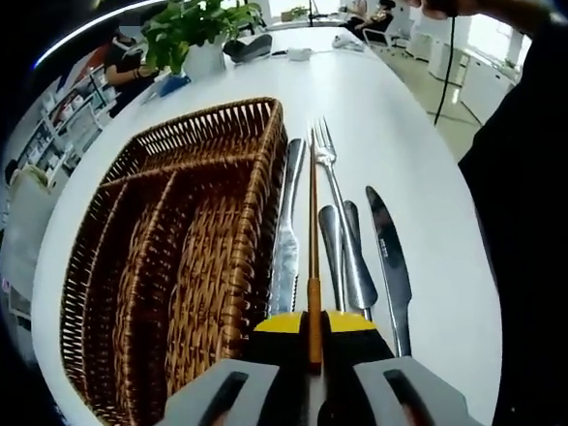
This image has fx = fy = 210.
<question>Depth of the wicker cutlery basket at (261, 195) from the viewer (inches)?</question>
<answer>5.2 in</answer>
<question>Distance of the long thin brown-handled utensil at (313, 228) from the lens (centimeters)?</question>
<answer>15.2 cm</answer>
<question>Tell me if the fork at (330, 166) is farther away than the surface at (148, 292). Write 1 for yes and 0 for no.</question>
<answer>1</answer>
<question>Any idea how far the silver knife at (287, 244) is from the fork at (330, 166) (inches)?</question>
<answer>3.5 in</answer>
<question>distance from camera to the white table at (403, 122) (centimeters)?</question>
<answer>22.3 cm</answer>
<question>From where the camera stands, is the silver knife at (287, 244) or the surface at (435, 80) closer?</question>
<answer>the silver knife at (287, 244)</answer>
